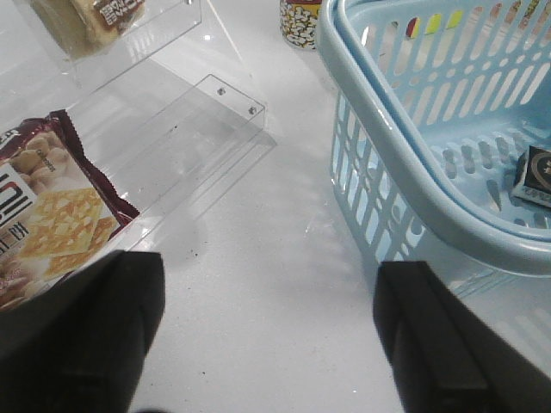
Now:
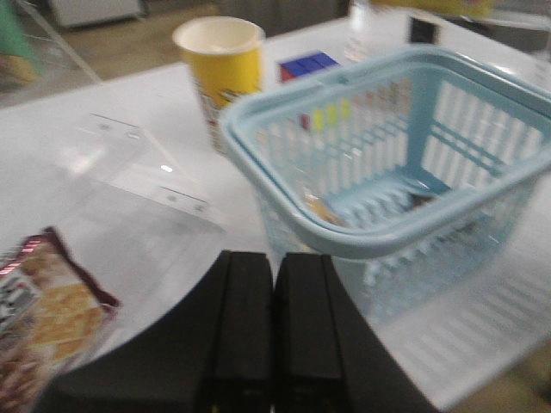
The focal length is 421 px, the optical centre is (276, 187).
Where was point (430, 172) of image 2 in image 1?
out of view
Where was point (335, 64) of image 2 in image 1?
out of view
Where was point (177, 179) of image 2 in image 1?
[232, 67]
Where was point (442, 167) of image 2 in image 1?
out of view
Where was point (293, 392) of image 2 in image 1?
on the gripper
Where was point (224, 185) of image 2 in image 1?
[286, 86]
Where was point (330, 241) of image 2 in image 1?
[481, 239]
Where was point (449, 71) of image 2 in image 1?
out of view
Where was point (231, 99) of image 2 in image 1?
out of view
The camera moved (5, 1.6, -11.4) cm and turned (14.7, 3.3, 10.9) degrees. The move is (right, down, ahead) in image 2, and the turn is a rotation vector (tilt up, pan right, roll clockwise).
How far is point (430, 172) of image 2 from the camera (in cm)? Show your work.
Match in image 1: out of view, so can't triangulate
Depth ≈ 58.7 cm
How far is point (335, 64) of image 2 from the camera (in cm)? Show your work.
Match in image 1: out of view, so can't triangulate
Depth ≈ 69.8 cm
